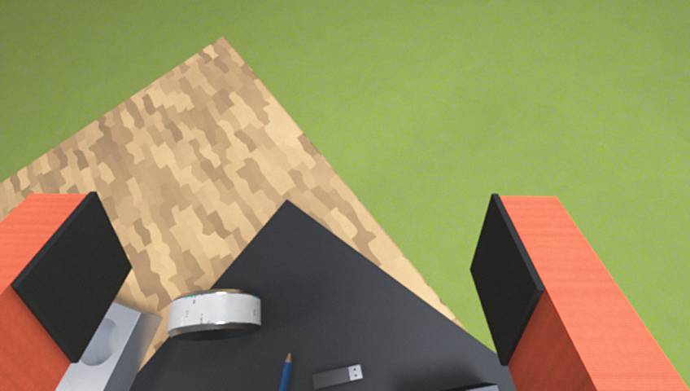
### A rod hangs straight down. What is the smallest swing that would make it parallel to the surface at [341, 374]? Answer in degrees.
90°

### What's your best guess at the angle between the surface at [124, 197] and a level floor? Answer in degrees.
0°

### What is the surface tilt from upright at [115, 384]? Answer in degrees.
0°

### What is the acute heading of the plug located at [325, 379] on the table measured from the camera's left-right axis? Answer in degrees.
11°

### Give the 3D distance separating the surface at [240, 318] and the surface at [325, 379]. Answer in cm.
10 centimetres

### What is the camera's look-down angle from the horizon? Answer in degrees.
64°

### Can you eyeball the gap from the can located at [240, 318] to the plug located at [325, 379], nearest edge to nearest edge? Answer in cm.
7 centimetres

